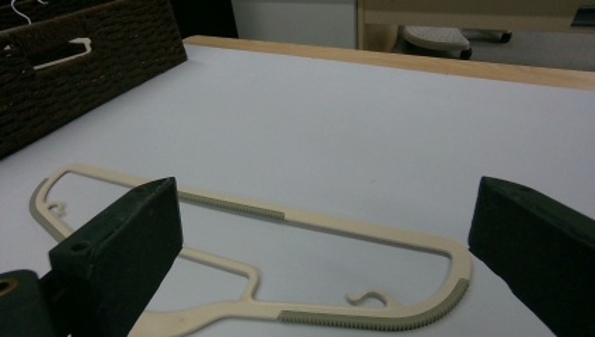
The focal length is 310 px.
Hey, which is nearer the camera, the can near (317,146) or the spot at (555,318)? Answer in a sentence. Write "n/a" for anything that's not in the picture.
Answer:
n/a
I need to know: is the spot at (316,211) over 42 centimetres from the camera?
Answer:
nope
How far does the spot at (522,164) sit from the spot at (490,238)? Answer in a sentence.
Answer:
The spot at (522,164) lies at a distance from the spot at (490,238) of about 22.2 centimetres.
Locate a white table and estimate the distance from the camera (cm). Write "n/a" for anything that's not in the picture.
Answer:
(365,118), 33.9 centimetres
